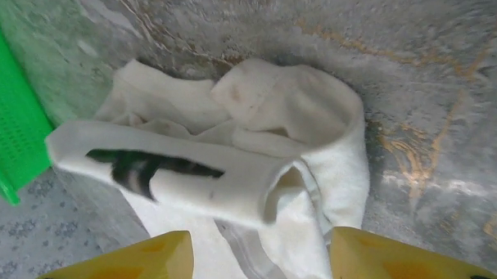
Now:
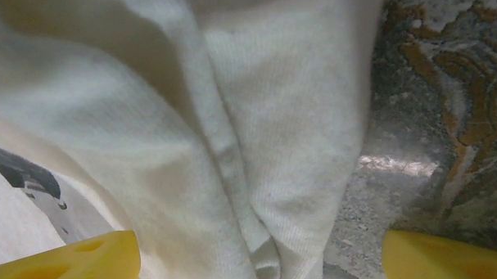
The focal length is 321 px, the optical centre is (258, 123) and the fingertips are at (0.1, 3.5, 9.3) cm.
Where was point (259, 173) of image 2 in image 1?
[325, 198]
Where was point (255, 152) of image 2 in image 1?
[323, 190]
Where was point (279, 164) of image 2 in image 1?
[332, 195]
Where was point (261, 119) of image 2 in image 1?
[324, 179]
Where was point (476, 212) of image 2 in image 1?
[427, 214]
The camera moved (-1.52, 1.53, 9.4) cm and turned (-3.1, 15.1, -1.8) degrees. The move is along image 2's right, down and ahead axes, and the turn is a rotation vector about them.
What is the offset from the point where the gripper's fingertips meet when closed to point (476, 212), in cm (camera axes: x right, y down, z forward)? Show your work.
Match in image 1: (427, 214)
Lens distortion: small
Without the rotation = (427, 214) rotated by (3.1, -15.1, 1.8) degrees = (326, 191)
Shift in x = 326 - 476 = -150 px
Pixels from centre = 326 - 258 = 68 px
Depth = (focal length × move right - pixels from centre × move ahead) / shift = (321 × (-1.52) - 68 × 9.4) / (-150) = (-487.92 - 639.2) / (-150) = -1127.12 / (-150) = 7.5 cm
Right of the camera = (x - centre x) × depth / focal length = (476 - 258) × 7.5 / 321 = 5.1 cm
Down from the camera = (y - centre y) × depth / focal length = (212 - 123) × 7.5 / 321 = 2.1 cm
From the fingertips = (right, down, depth) - fingertips = (5.1, 2.1, 7.5) - (0.1, 3.5, 9.3) = (5.0, -1.4, -1.8) cm
Is that point where the fingertips would close? no
